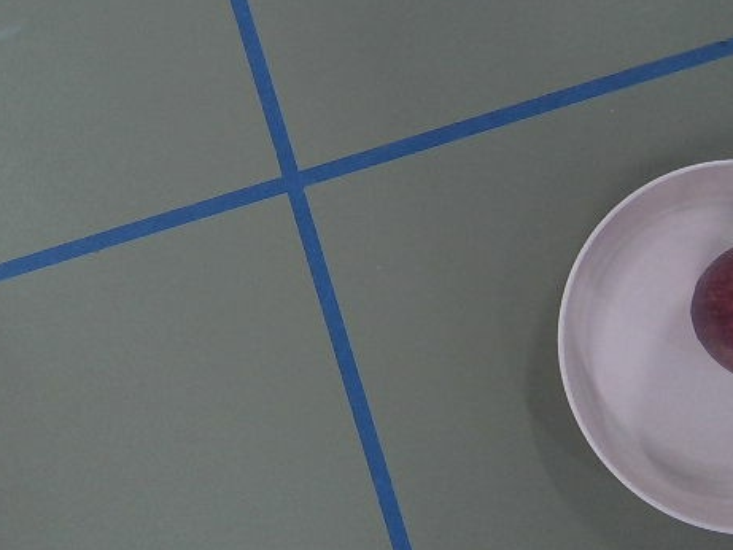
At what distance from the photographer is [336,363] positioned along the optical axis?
43.0 centimetres

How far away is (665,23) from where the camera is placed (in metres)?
0.430

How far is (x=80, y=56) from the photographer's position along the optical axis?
17.92 inches

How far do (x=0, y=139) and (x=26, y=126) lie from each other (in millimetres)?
17

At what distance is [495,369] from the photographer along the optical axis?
0.423 m

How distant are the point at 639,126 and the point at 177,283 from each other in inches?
11.31

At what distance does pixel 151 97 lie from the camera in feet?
1.476

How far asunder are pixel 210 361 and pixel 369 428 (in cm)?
10.0

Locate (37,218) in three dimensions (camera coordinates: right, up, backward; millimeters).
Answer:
(-197, 34, -450)

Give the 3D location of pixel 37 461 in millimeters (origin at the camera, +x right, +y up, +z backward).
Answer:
(-191, -108, -439)

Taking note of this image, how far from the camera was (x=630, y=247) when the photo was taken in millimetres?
414

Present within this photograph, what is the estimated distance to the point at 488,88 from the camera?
0.435 metres

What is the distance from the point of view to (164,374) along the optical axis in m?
0.437

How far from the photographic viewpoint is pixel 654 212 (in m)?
0.410

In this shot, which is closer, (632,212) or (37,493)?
(632,212)

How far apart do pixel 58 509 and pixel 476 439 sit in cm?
24.4

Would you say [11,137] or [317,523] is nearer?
[317,523]

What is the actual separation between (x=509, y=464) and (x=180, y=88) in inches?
11.61

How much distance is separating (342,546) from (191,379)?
0.422 feet

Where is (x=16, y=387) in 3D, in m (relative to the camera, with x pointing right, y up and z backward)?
(-0.205, -0.066, -0.443)
